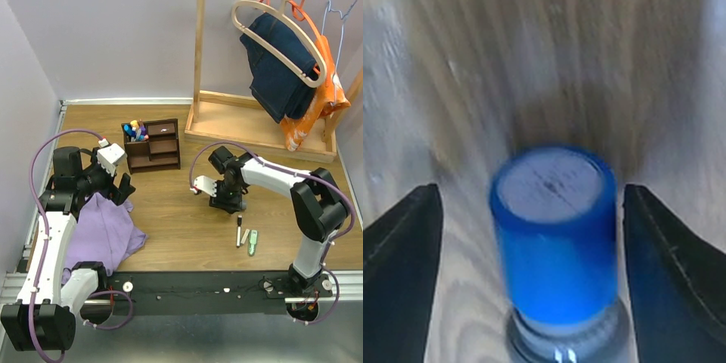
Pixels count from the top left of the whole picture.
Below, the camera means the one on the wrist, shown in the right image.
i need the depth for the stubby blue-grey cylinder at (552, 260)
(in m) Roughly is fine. 0.13 m
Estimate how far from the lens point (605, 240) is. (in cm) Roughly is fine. 14 cm
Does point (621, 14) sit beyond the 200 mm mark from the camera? no
